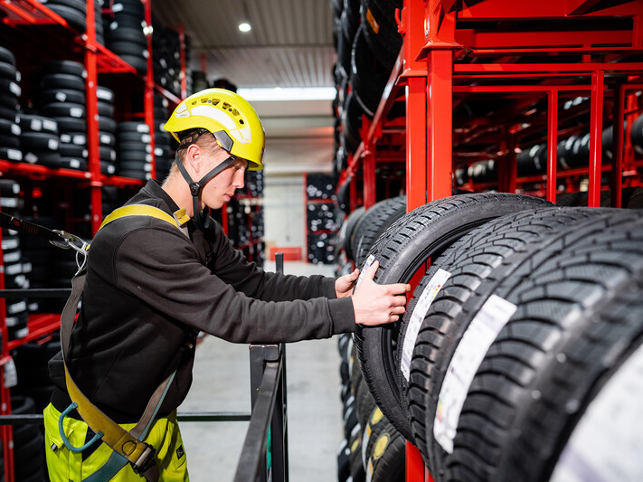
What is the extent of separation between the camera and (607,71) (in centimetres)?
164

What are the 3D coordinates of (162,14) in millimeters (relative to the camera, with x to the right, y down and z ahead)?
(-3066, -4357, 7964)

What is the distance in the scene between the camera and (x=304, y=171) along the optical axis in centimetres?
1987

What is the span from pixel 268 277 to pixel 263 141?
0.68 meters

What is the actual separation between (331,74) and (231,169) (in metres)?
10.6

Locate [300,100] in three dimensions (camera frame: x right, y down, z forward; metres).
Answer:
(-0.63, -4.25, 12.56)

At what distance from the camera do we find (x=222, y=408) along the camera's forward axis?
4.59 metres

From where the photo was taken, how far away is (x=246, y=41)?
29.8 feet

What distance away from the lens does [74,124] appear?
427cm

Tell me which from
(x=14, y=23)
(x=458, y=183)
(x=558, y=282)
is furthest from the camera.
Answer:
(x=458, y=183)

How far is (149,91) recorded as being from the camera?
19.5 ft

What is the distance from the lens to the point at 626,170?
15.0 feet

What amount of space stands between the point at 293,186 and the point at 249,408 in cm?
1733

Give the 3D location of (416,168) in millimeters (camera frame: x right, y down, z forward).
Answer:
(377, -287, 1647)

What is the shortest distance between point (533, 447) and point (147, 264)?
1168 mm

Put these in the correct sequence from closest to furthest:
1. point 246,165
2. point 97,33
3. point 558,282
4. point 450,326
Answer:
1. point 558,282
2. point 450,326
3. point 246,165
4. point 97,33

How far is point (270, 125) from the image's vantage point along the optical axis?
14.1 metres

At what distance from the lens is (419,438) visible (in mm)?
925

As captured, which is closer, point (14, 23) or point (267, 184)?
point (14, 23)

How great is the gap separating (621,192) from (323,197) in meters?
16.8

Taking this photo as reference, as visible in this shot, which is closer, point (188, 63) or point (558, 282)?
point (558, 282)

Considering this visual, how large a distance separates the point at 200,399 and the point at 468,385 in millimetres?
4766

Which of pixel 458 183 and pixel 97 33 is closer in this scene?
pixel 97 33
